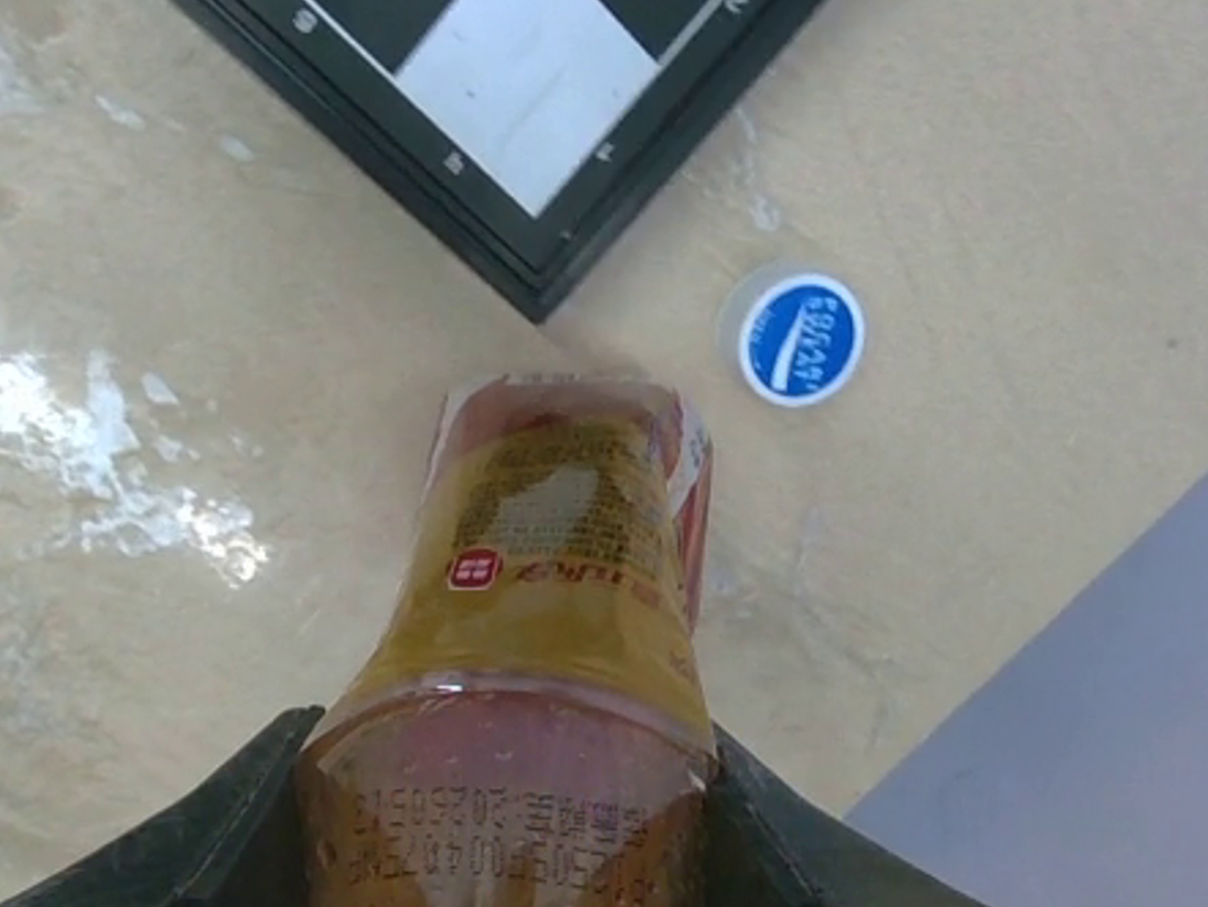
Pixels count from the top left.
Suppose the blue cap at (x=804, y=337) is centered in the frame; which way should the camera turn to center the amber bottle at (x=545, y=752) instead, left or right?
left
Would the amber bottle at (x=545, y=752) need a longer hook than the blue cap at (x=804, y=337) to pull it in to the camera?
no
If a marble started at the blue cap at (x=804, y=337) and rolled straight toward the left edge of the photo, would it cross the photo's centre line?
yes
